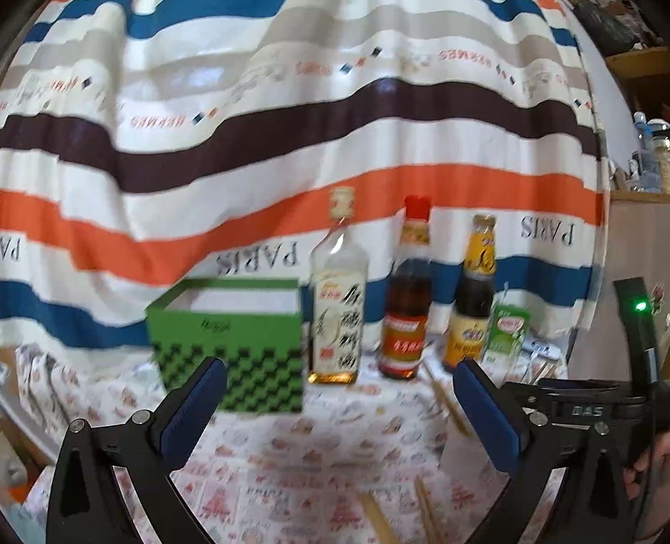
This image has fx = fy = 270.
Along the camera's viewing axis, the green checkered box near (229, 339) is 251 millimeters out.
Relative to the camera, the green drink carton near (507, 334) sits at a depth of 370 millimeters.
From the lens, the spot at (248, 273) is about 383 millimeters away.
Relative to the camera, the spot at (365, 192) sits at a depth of 331 millimeters.
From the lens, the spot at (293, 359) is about 267 millimeters away.
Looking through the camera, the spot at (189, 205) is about 274 millimeters away.
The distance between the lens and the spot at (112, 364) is 281 millimeters.
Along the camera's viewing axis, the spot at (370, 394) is 328 millimeters out.
